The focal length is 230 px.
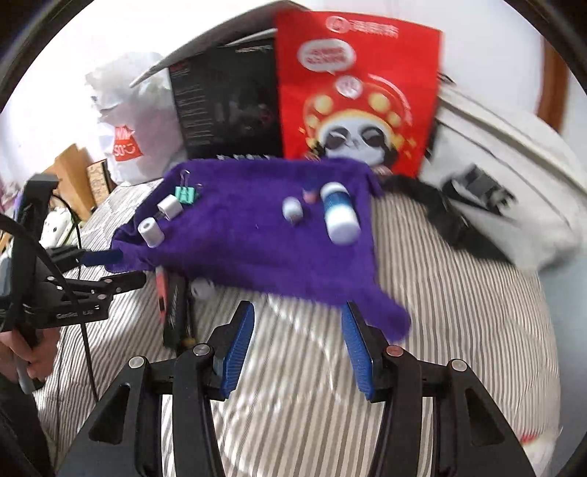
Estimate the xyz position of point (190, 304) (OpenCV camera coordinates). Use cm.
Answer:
(-11.5, 5.9, 21.6)

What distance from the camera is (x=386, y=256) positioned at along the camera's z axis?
0.25m

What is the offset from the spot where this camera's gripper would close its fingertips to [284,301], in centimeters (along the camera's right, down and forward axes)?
(-1.5, 1.6, 9.0)

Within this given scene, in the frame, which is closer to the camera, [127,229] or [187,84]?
[127,229]

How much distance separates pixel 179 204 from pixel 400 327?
33.2cm

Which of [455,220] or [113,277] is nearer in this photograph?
[113,277]

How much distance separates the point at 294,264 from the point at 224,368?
182 millimetres

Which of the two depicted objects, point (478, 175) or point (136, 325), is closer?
point (136, 325)

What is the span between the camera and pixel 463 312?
0.19m

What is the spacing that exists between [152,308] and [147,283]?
4.0 cm

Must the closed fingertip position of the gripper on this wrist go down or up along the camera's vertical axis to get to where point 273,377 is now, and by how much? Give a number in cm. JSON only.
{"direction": "down", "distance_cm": 7.5}

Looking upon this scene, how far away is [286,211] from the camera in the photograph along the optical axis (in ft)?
0.91

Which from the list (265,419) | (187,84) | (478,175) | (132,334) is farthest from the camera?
(187,84)

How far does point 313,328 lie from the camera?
0.655ft

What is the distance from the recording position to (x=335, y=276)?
19.3 centimetres

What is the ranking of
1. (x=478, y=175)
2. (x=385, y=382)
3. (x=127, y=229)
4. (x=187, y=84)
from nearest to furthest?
(x=385, y=382)
(x=478, y=175)
(x=127, y=229)
(x=187, y=84)

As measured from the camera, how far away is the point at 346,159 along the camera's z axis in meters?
0.31

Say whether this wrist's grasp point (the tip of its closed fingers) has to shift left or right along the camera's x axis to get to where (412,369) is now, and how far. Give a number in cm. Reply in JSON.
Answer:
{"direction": "right", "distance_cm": 3.8}

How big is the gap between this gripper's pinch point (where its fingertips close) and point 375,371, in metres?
0.07

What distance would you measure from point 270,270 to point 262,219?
11.0cm

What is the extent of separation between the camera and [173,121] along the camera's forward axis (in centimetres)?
34.1

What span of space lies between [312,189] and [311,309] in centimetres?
16.2

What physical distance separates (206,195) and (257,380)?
284mm

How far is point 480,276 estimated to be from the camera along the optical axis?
8.78 inches

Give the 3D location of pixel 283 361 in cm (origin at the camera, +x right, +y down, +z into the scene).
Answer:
(-1.3, 9.9, 18.1)

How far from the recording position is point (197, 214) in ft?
1.01

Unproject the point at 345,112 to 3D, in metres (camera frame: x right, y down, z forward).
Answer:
(0.068, -0.195, 0.275)
